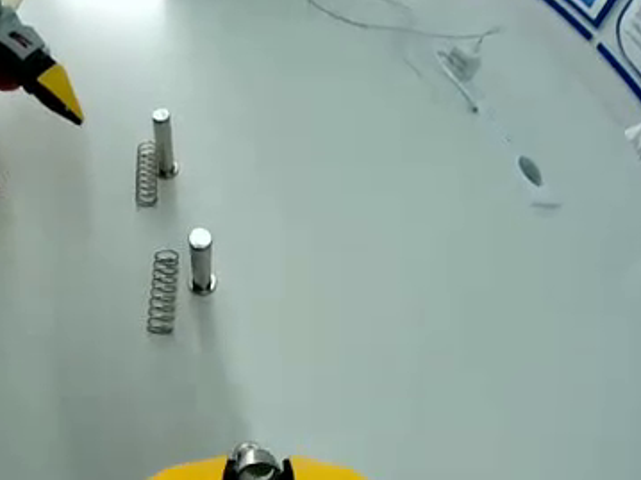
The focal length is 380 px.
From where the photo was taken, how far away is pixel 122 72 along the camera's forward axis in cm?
31.0

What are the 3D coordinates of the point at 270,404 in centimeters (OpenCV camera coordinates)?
(-2.7, 9.4, 20.1)

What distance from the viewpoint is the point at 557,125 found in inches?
19.60

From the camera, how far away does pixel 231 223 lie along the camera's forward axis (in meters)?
0.253

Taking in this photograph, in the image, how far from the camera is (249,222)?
25.7cm

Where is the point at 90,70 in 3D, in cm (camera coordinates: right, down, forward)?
(-22.4, -18.3, 30.4)

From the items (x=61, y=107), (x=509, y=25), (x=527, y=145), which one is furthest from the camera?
(x=509, y=25)

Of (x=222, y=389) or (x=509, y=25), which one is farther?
(x=509, y=25)

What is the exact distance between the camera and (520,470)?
21.8cm

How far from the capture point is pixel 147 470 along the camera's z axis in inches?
6.39

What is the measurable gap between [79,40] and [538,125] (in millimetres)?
608

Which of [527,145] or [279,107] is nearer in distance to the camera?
[279,107]

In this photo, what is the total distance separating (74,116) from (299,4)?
0.389 meters

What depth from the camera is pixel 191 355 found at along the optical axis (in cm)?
20.2

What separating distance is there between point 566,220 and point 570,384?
194 mm

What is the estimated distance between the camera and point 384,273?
0.266 metres

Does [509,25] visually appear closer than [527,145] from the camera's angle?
No

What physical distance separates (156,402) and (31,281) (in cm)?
12.0

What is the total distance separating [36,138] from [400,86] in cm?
37.3

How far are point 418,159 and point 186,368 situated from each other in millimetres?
266

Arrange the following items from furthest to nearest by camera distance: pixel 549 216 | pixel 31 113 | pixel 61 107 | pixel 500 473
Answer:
pixel 549 216, pixel 31 113, pixel 500 473, pixel 61 107

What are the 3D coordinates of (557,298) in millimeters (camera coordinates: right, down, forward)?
(233, 48, 310)

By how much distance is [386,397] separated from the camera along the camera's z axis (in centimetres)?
22.1
